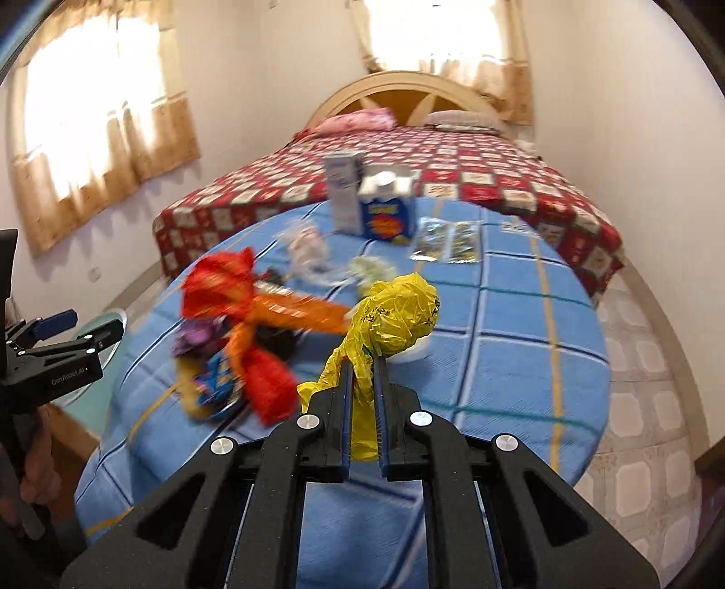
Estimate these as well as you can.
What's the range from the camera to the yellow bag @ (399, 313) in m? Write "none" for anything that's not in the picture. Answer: 0.118
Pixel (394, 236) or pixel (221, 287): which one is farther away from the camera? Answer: pixel (394, 236)
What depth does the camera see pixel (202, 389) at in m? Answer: 0.184
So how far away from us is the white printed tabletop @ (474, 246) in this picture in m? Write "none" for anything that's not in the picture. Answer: none
